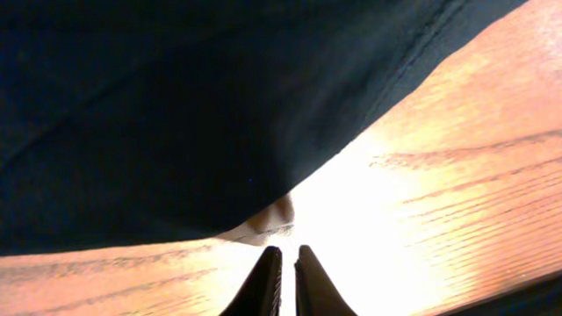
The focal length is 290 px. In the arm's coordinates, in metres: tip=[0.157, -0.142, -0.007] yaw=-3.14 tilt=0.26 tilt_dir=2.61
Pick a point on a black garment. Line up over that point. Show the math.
Black garment: pixel (182, 104)
Going straight down, the gripper lands at: (276, 242)
Offset right in the image ≈ -0.022 m
Offset up in the image ≈ 0.053 m
Image right, in the arm's axes = (cos(yaw), sin(yaw)) = (cos(-3.14), sin(-3.14)) = (-1.000, -0.002)
Image up, in the arm's axes = (-sin(yaw), cos(yaw)) = (0.002, -1.000)
Move = offset right · image right + offset up · image up = -0.022 · (-1.000, -0.002) + 0.053 · (0.002, -1.000) = (0.022, -0.053) m
Goal = tip + move = (0.157, -0.142) + (0.022, -0.053) = (0.179, -0.195) m
Length of the move = √(0.022² + (-0.053)²) = 0.057 m
Lined up before moving (within 0.02 m)? 0.057 ≥ 0.02, so no
